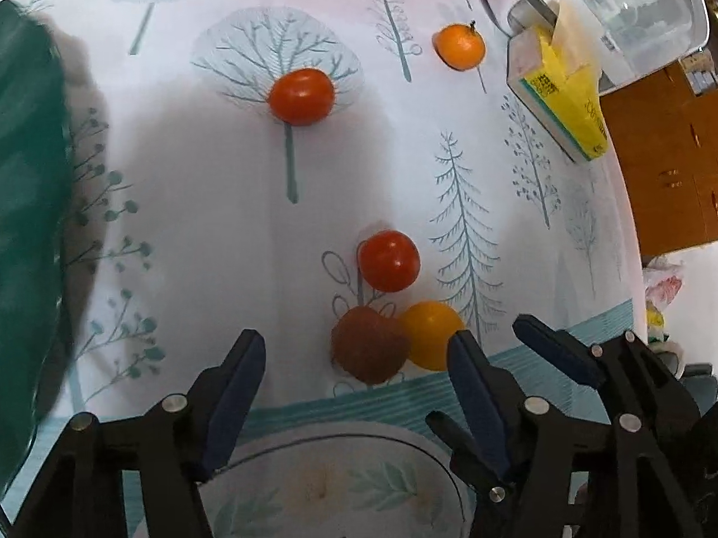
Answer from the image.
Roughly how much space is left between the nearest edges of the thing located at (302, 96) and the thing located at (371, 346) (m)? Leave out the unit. 0.085
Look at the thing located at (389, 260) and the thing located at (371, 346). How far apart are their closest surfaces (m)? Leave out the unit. 0.016
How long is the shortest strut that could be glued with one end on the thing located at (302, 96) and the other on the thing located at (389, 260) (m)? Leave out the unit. 0.059
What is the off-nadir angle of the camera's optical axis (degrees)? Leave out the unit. 32
